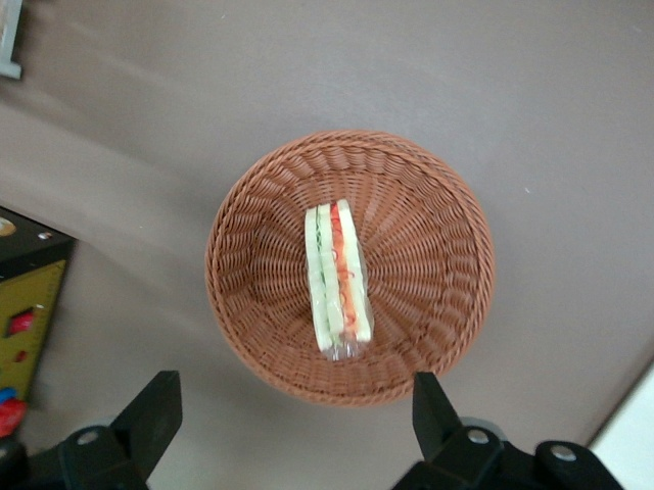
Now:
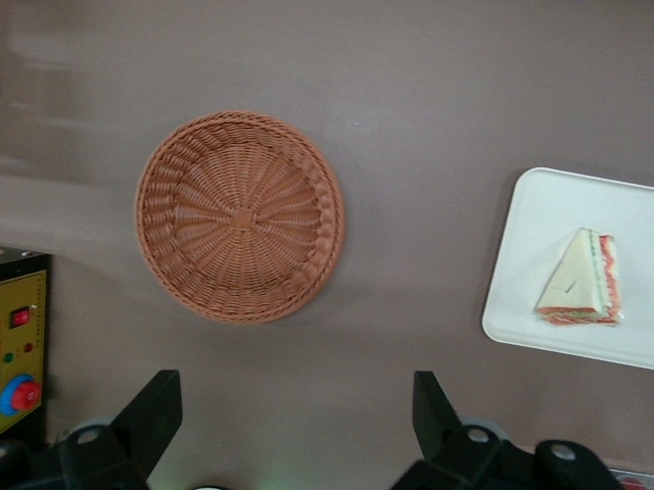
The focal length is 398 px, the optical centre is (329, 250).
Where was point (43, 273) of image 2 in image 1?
[61, 264]
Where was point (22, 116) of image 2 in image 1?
[81, 45]
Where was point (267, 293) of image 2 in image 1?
[346, 366]
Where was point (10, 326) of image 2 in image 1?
[6, 334]
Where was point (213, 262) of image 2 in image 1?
[289, 310]
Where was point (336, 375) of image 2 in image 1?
[394, 470]
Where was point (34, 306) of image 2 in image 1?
[39, 306]
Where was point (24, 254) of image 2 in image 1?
[42, 237]
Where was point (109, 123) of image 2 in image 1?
[201, 90]
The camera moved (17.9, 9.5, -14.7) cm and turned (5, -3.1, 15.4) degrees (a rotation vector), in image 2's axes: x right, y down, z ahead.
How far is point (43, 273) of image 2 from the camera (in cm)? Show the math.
Match in image 1: (61, 264)
Lens distortion: small
Corrected for the turn = (61, 264) rotated by (-5, 3.1, -15.4) degrees = (105, 364)
Parallax in y = 364 - 273 = 91 px
Pixels from centre = 364 - 250 = 114 px
Depth = (focal length * move down - pixels from centre * move ahead) / parallax = (398 * 9.5 - 114 * (-14.7)) / 91 = (3781 - (-1675.8)) / 91 = 5456.8 / 91 = 60.0 cm
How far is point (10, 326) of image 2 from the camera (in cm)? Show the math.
Match in image 1: (6, 334)
Lens distortion: small
Corrected for the turn = (6, 334) rotated by (-5, 3.1, -15.4) degrees = (68, 447)
Parallax in y = 447 - 326 = 121 px
Pixels from centre = 447 - 250 = 197 px
Depth = (focal length * move down - pixels from centre * move ahead) / parallax = (398 * 9.5 - 197 * (-14.7)) / 121 = (3781 - (-2895.9)) / 121 = 6676.9 / 121 = 55.2 cm
